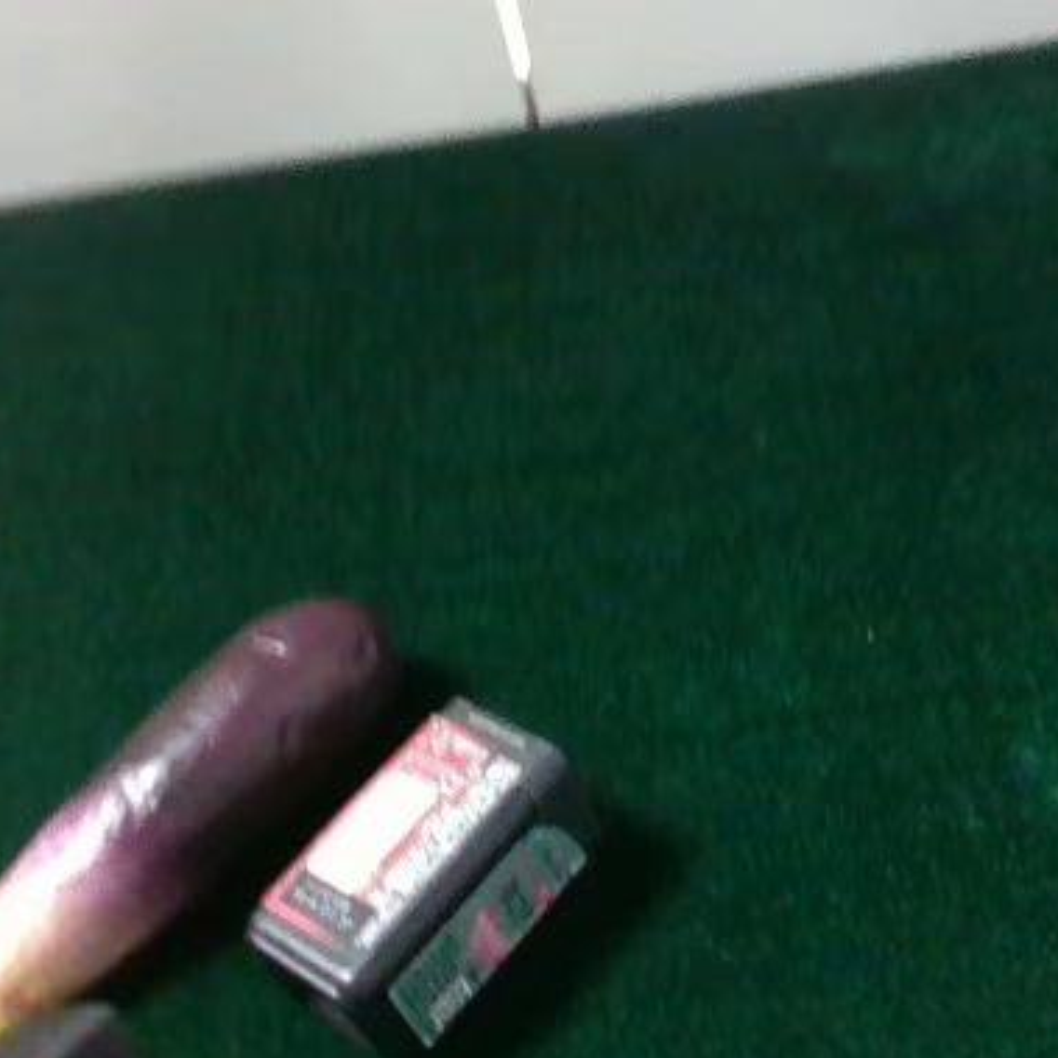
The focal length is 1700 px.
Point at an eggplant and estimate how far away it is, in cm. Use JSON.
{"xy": [291, 696], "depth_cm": 44.2}
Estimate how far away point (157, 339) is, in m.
0.592
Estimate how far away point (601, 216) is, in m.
0.609
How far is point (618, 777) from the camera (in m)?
0.464
